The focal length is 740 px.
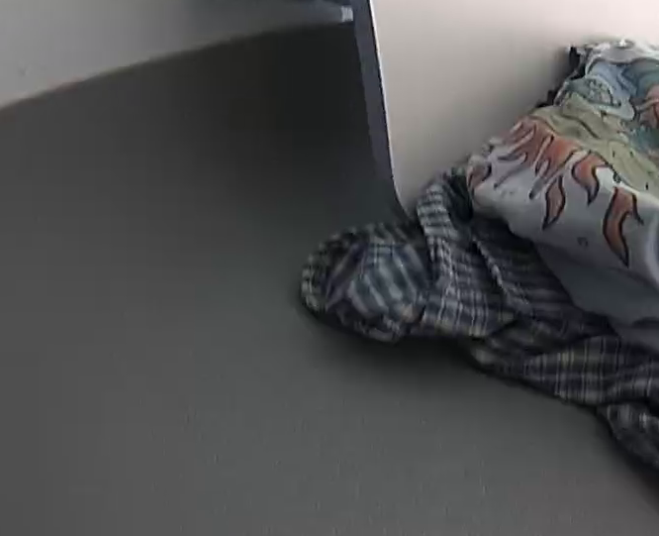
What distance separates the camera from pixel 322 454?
0.904 feet

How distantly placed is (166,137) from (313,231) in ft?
0.318

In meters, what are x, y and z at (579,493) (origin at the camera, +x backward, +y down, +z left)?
(-0.258, 0.079, -0.096)

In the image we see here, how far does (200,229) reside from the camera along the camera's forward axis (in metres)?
0.407

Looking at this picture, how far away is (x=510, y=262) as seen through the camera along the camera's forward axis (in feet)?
1.045

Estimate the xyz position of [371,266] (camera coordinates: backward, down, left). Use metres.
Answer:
(-0.326, -0.001, -0.019)

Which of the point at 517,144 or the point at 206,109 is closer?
the point at 517,144

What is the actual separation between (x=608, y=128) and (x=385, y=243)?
4.68 inches

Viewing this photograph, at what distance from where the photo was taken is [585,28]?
0.422m

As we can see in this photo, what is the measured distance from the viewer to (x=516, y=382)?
0.305 metres

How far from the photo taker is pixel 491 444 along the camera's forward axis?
0.278 meters

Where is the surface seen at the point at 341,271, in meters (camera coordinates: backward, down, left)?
(-0.349, 0.002, -0.006)

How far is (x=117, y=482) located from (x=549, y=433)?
0.172m

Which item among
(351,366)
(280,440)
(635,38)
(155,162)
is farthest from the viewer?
(635,38)

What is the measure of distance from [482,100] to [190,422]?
0.226 metres

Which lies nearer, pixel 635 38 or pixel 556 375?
pixel 556 375

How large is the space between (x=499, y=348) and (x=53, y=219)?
24.3 centimetres

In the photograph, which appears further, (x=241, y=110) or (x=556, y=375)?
(x=241, y=110)

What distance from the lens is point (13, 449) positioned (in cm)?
27.9

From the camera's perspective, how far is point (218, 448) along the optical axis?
0.914 feet

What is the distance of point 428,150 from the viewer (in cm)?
36.9

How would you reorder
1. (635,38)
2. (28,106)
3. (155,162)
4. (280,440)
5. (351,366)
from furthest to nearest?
(635,38), (155,162), (28,106), (351,366), (280,440)

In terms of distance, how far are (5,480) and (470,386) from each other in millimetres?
196
